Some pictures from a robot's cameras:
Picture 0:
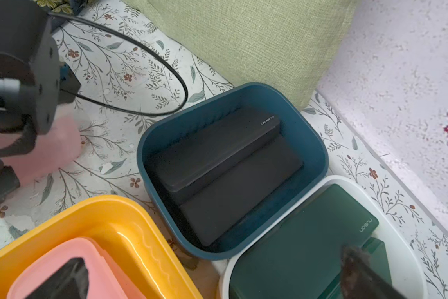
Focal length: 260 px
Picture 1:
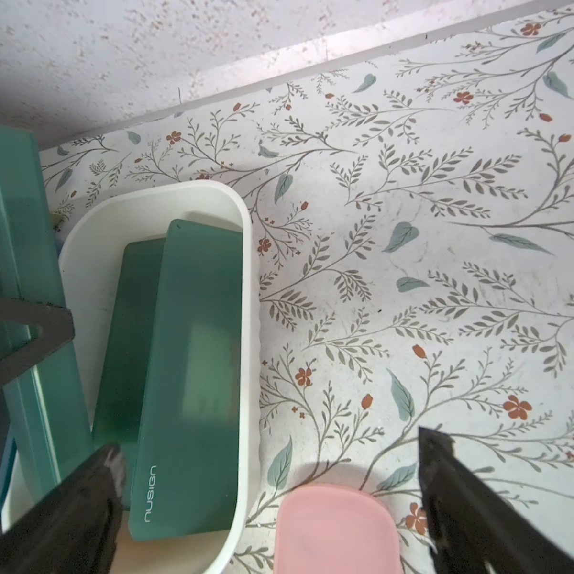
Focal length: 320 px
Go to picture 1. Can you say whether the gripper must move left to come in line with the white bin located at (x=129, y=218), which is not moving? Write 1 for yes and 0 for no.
1

